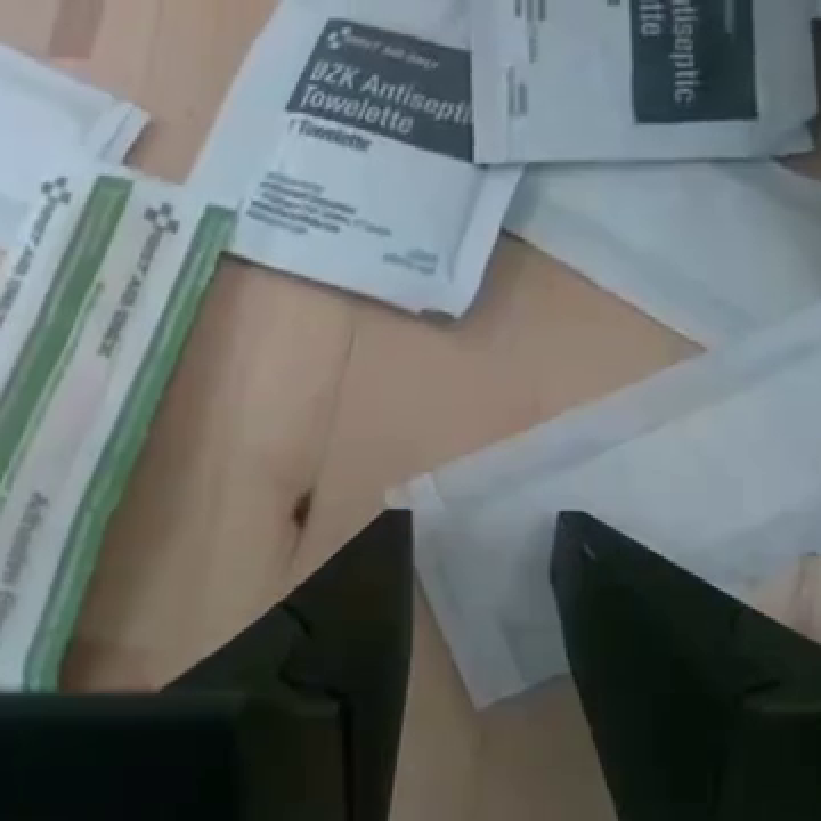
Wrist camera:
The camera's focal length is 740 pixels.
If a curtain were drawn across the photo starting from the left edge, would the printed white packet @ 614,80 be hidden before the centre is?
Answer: no
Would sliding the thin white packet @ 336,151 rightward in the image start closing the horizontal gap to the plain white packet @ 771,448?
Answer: yes
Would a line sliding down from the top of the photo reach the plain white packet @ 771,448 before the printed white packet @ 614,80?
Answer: no
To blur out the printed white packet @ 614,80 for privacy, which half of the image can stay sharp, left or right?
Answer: left
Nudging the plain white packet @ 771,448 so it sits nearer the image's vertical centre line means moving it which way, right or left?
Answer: left
